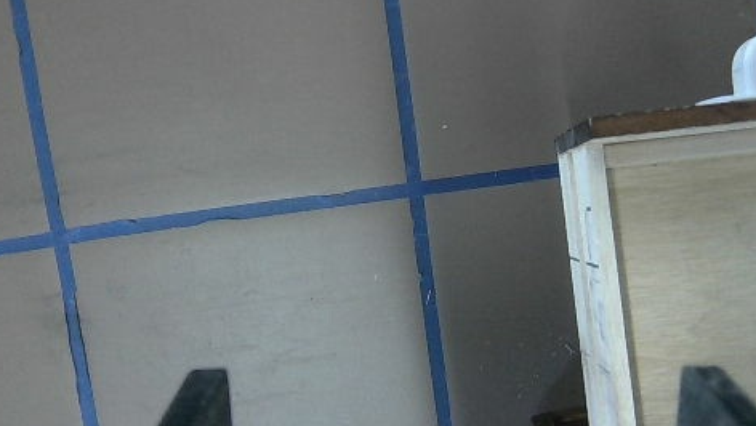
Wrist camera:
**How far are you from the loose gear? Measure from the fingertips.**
I don't see any loose gear in this image.

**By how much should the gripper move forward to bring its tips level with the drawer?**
200 mm

